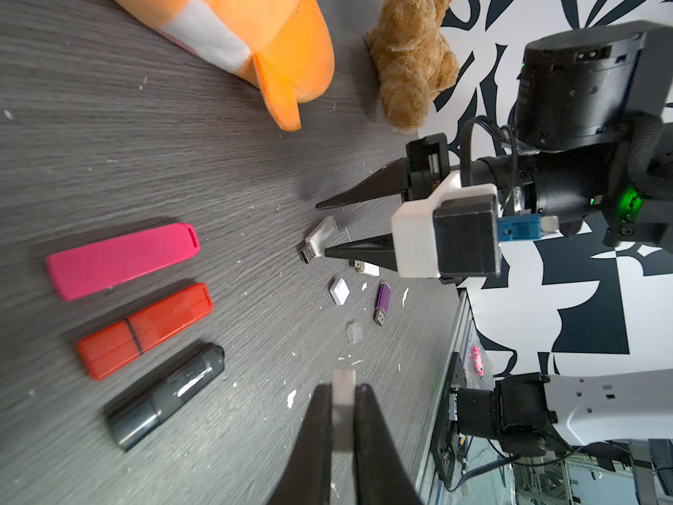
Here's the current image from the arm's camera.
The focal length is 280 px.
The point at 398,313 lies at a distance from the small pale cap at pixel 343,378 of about 29.3 centimeters.
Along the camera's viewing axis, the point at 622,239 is 19.0 centimeters out.
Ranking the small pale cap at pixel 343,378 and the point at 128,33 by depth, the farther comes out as the point at 128,33.
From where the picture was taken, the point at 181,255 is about 14.4 centimeters away.
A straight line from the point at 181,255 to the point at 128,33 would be 11.2 centimeters long.
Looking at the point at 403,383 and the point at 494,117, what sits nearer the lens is the point at 403,383.
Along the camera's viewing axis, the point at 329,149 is 29.1 centimeters out.
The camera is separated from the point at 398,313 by 37.3 centimeters.
